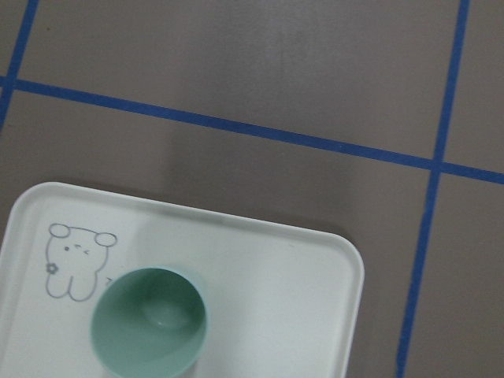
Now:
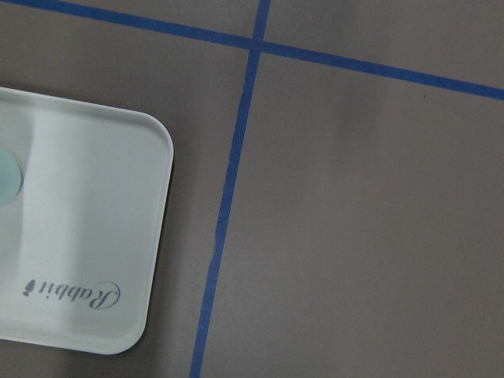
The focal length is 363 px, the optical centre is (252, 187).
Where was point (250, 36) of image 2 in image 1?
[431, 157]
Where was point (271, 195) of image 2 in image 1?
[456, 317]
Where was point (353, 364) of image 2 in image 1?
out of view
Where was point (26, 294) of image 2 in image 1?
out of view
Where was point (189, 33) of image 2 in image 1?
[372, 154]
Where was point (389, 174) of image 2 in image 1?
out of view
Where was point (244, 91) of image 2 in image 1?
[426, 210]
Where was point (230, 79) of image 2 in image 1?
[412, 199]
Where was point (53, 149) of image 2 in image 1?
[237, 268]
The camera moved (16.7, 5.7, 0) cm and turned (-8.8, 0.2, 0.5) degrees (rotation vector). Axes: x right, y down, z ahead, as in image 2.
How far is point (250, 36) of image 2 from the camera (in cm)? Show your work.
In image 1: (431, 157)
Lens distortion: small
Without the rotation = (431, 157) rotated by (8.8, -0.2, -0.5) degrees = (433, 98)
Shift in x = 433 - 250 = 183 px
Pixels from centre = 433 - 252 = 181 px
Depth = (focal length * move right - pixels from centre * move ahead) / shift = (363 * 16.7 - 181 * 0) / 183 = (6062.1 - 0) / 183 = 6062.1 / 183 = 33.1 cm
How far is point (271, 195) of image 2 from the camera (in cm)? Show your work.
In image 1: (456, 317)
Lens distortion: small
Without the rotation = (456, 317) rotated by (8.8, -0.2, -0.5) degrees = (447, 255)
Shift in x = 447 - 271 = 176 px
Pixels from centre = 447 - 252 = 195 px
Depth = (focal length * move right - pixels from centre * move ahead) / shift = (363 * 16.7 - 195 * 0) / 176 = (6062.1 - 0) / 176 = 6062.1 / 176 = 34.4 cm
